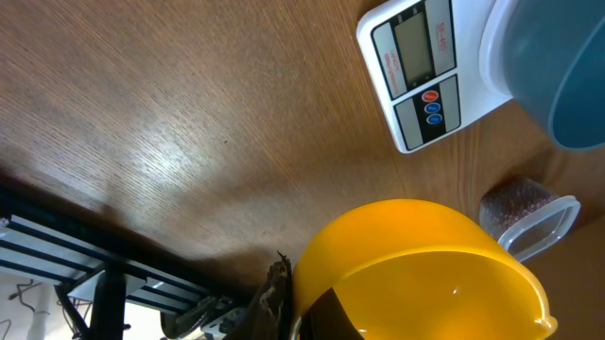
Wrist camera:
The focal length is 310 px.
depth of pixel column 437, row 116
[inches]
~11.0 inches
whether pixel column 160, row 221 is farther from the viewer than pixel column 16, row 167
Yes
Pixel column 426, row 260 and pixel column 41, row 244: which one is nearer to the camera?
Pixel column 426, row 260
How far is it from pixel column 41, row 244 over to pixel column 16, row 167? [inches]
~2.5 inches
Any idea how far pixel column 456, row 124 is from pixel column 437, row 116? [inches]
~1.1 inches
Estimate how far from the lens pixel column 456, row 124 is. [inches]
~11.5 inches
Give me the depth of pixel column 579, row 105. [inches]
~9.7 inches
